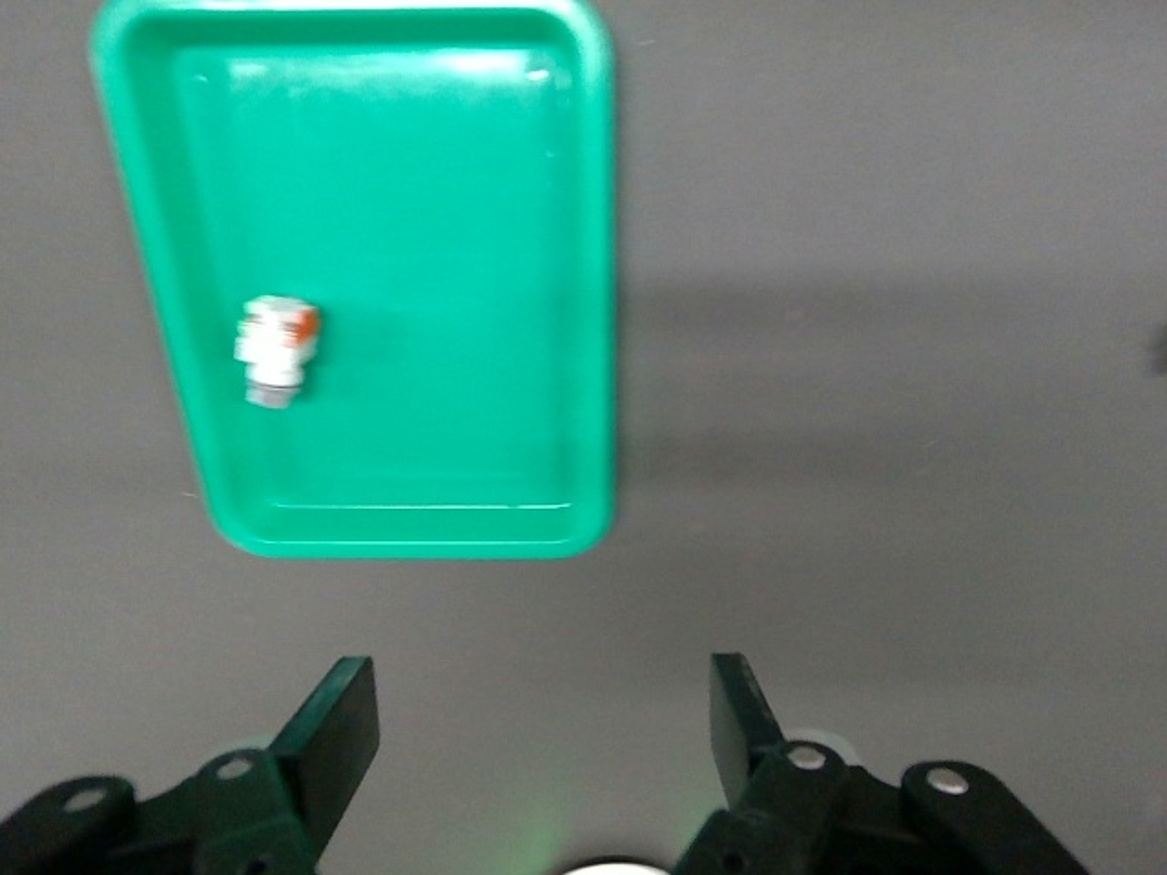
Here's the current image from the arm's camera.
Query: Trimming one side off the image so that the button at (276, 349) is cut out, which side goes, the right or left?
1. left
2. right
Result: 1. left
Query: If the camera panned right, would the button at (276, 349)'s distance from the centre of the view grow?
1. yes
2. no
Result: 1. yes
